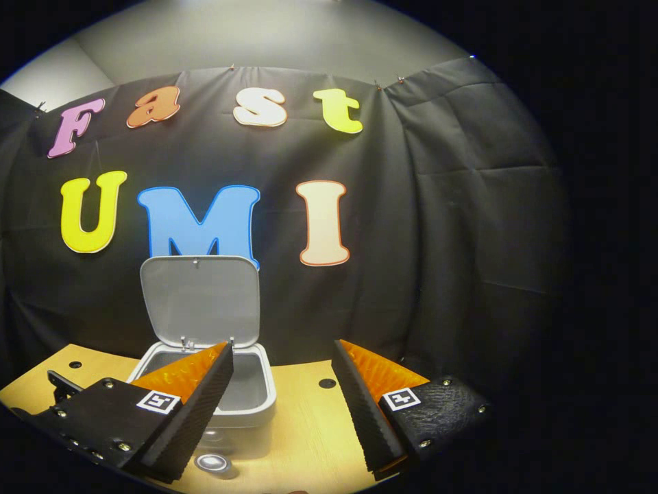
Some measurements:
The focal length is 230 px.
Relative to the camera, pixel (262,402) sits at a depth of 20.1 centimetres.
The image puts pixel (334,258) at a depth of 69.6 centimetres.
Between pixel (227,253) and pixel (311,222), the one closer to the camera is pixel (227,253).
The estimated depth of pixel (163,143) from the camera is 45.3 centimetres.
The distance from the camera to pixel (141,356) is 43.5 centimetres.
